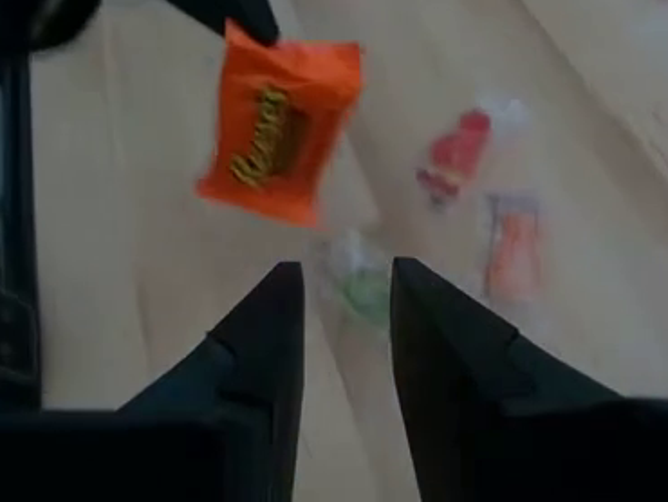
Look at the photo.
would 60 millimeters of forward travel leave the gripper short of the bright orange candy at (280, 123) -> Yes
